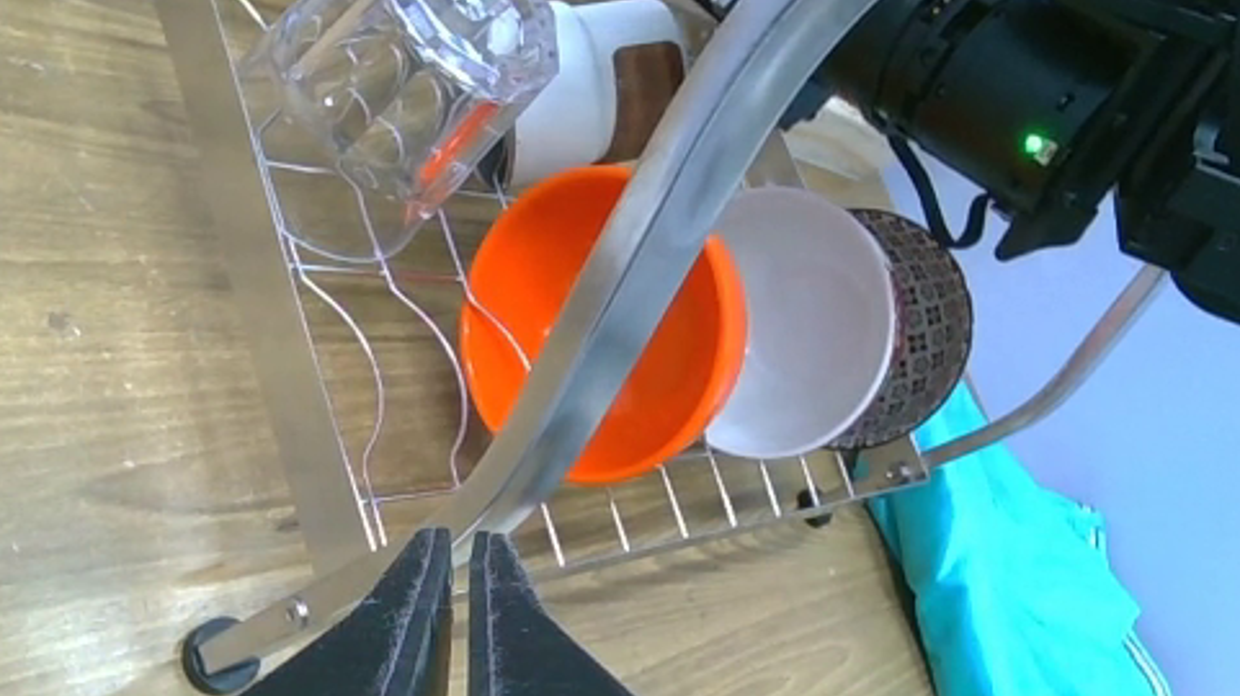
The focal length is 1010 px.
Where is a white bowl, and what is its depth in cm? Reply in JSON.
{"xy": [815, 274], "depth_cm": 40.7}
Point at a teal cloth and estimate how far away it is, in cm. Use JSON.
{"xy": [1027, 619], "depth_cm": 65.3}
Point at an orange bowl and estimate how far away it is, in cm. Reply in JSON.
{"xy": [529, 261], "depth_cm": 38.9}
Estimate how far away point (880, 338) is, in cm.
39.1
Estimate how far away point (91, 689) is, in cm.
28.6
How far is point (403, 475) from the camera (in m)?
0.39
